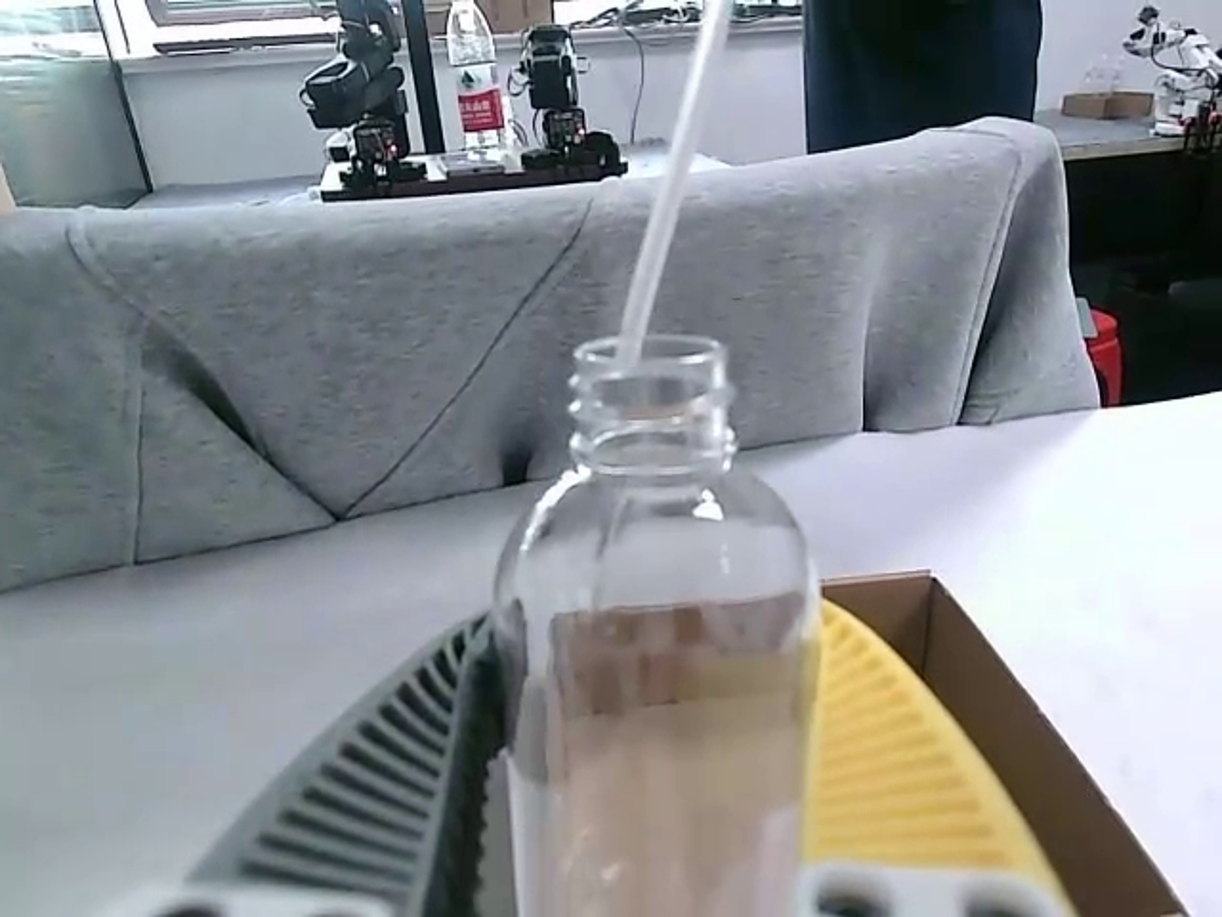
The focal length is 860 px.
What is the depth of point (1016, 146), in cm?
39.2
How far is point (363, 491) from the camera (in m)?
0.428
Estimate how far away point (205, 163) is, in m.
1.759
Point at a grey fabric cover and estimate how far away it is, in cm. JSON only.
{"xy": [231, 373], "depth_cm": 34.1}
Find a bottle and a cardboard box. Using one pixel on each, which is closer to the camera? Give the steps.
Bottle: at (655, 619), depth ~ 10.1 cm
Cardboard box: at (1110, 877), depth ~ 21.9 cm
Comparison: 10.1 < 21.9
Closer to the camera: bottle
